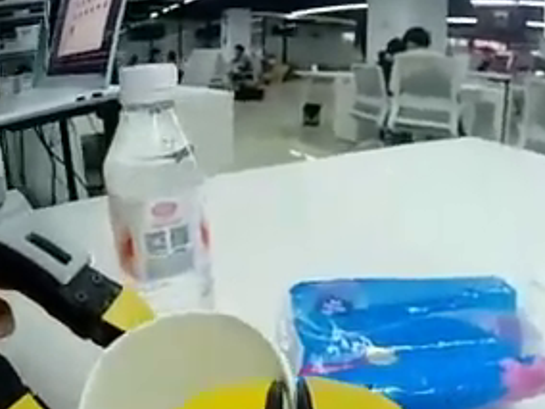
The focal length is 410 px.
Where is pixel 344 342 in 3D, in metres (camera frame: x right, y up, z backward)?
(0.035, -0.068, -0.190)

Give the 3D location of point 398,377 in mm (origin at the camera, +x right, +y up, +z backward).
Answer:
(56, -78, -165)

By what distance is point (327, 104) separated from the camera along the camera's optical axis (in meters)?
4.574

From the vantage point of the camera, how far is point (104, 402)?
12.1 centimetres

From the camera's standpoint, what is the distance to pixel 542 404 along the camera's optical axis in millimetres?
185

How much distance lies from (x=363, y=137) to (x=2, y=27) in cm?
412.3

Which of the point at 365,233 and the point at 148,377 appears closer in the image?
the point at 148,377

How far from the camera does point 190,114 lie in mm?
1830

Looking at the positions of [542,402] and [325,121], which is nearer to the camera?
[542,402]

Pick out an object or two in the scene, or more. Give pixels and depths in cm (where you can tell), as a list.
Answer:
- blue packet [415,338]: 19.1 cm
- water bottle [154,212]
- white paper cup [175,390]: 13.8 cm

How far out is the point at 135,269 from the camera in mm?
217

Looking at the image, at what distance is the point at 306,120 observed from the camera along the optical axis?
4.625 meters

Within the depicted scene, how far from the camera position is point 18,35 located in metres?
3.621

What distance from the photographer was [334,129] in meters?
4.162

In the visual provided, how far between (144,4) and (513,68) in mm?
4664

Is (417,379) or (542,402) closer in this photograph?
(417,379)

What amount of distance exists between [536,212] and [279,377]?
0.494 m

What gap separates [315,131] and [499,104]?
209.5 cm
